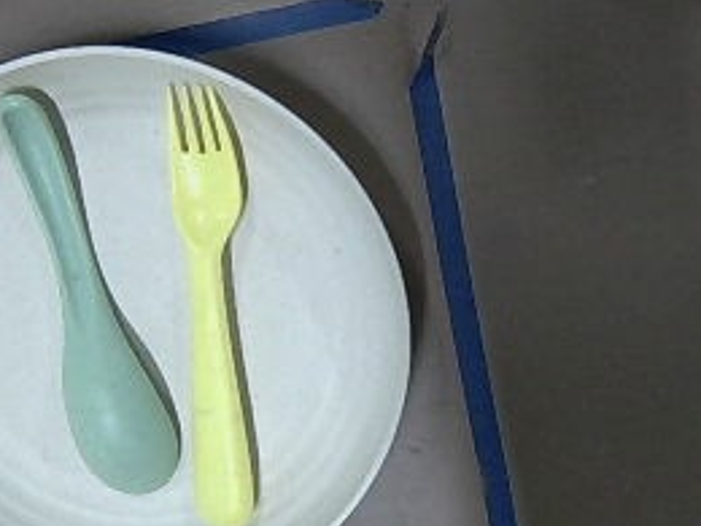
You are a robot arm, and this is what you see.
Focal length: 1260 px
depth at the surface at (203,257)	44.1 centimeters
the surface at (208,422) camera distance	45.0 centimeters
the surface at (368,44) to the surface at (203,257) straight line	9.3 centimeters
Distance (the surface at (84,449), the surface at (548,276))	17.9 centimeters
the surface at (548,276) camera depth	45.0 centimeters
